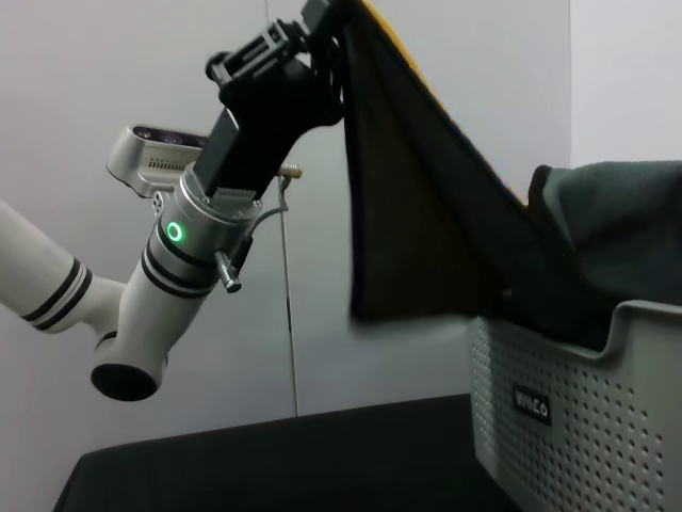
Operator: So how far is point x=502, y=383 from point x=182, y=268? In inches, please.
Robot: about 10.7 inches
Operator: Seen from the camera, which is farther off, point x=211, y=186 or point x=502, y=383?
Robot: point x=502, y=383
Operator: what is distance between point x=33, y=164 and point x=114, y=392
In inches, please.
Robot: about 14.0 inches
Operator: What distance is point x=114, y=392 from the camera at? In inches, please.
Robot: about 20.1 inches
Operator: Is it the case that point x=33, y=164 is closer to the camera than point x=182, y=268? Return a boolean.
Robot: false
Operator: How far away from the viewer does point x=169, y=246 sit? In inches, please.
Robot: about 17.6 inches
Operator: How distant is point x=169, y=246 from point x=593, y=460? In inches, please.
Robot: about 12.3 inches
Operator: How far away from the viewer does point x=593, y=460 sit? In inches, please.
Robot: about 16.2 inches
